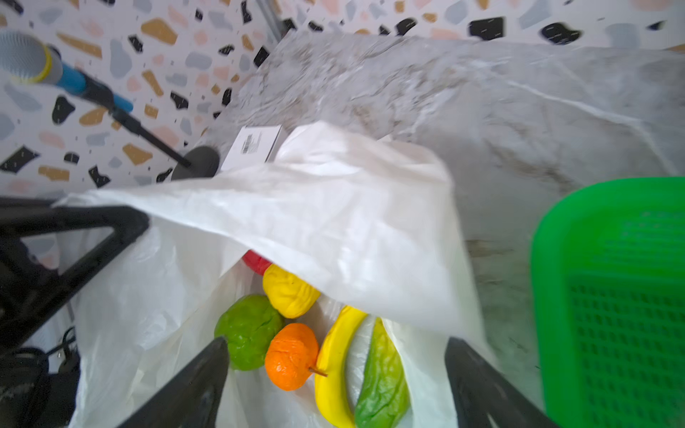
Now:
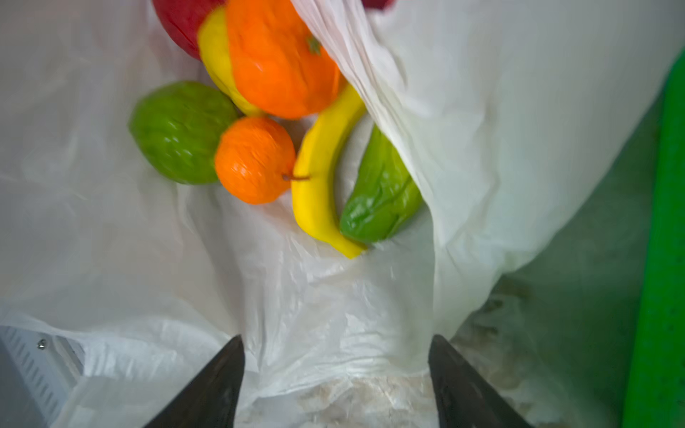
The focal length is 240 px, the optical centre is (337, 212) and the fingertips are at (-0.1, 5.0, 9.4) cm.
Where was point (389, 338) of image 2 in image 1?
out of view
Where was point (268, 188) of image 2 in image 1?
[298, 380]
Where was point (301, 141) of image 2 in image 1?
[322, 342]
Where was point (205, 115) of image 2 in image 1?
[261, 327]
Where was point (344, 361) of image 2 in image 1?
out of view
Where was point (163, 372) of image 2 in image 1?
out of view
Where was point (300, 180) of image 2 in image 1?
[321, 375]
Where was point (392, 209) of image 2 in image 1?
[389, 411]
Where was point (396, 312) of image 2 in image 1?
out of view
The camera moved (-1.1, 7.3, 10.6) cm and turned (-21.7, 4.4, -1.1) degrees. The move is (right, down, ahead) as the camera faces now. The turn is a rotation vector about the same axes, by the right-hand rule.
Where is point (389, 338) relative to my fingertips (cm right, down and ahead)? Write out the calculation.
Same point in image 1: out of view, so can't triangulate
Depth by eye ≈ 16.1 cm
Right of the camera ≈ 3.5 cm
Down from the camera ≈ 8.0 cm
Offset = (right, down, depth) - fingertips = (3.5, 8.0, 16.1) - (-0.1, 5.0, 9.4) = (3.6, 3.0, 6.7) cm
Would the fingertips close on that exact spot? no
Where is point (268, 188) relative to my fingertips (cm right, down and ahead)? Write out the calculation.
Same point in image 1: (298, 380)
Lens distortion: small, but non-square pixels can throw off triangulation
Depth by eye ≈ 16.5 cm
Right of the camera ≈ -4.7 cm
Down from the camera ≈ -1.5 cm
Offset = (right, down, depth) - fingertips = (-4.7, -1.5, 16.5) - (-0.1, 5.0, 9.4) = (-4.6, -6.5, 7.1) cm
Would the fingertips close on that exact spot? no
